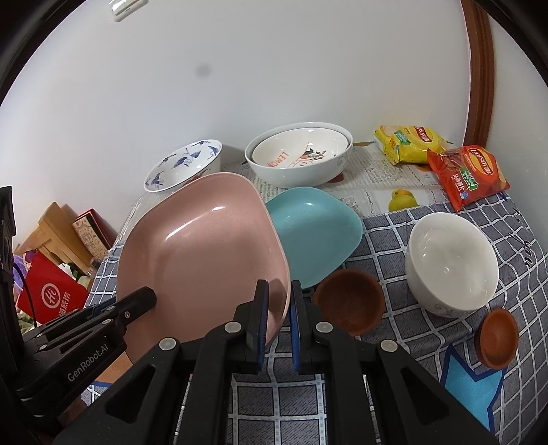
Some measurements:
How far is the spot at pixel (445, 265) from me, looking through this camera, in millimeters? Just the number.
194
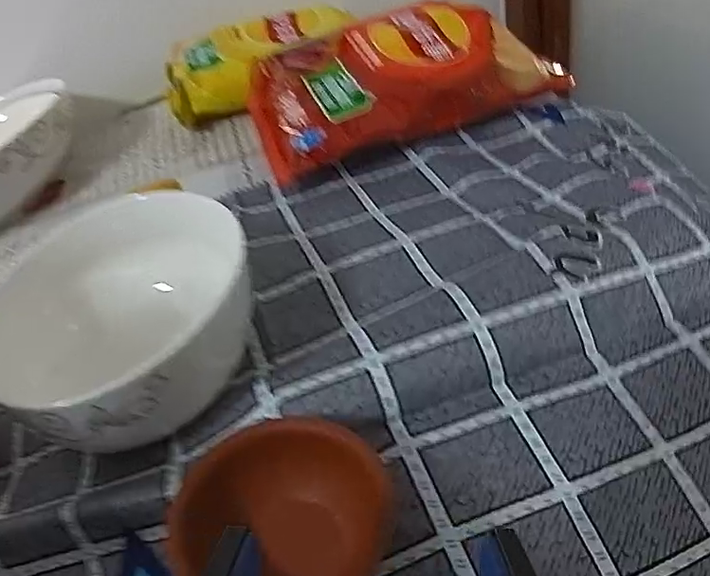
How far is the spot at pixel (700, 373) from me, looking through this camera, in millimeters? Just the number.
204
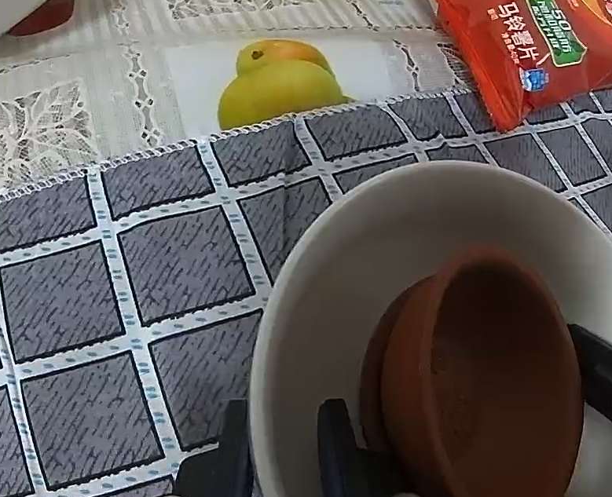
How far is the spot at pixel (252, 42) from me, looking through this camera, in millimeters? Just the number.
201
